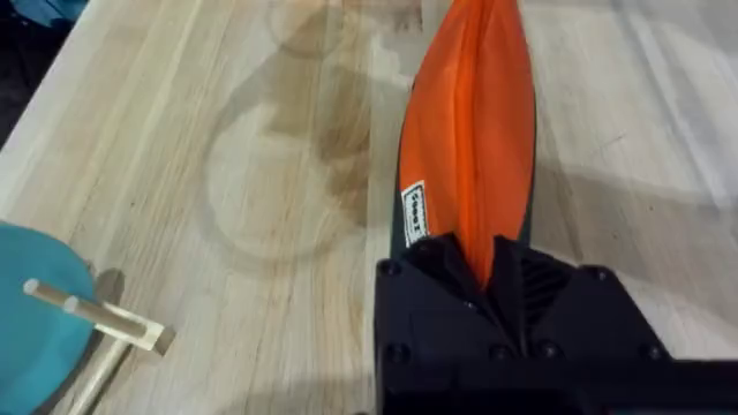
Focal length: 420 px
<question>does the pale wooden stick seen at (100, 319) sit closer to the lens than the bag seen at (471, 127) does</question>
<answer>No.</answer>
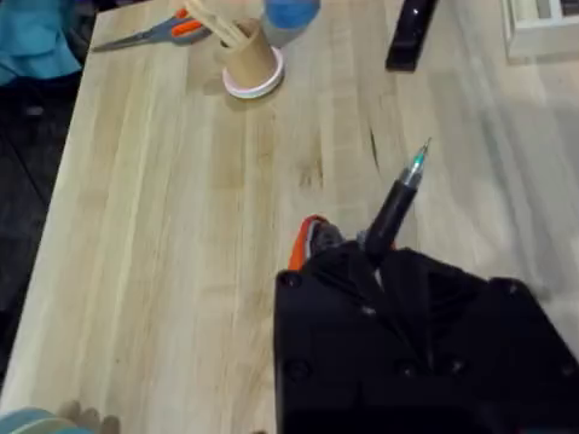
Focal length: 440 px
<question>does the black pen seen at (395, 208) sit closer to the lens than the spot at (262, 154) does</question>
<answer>Yes.</answer>
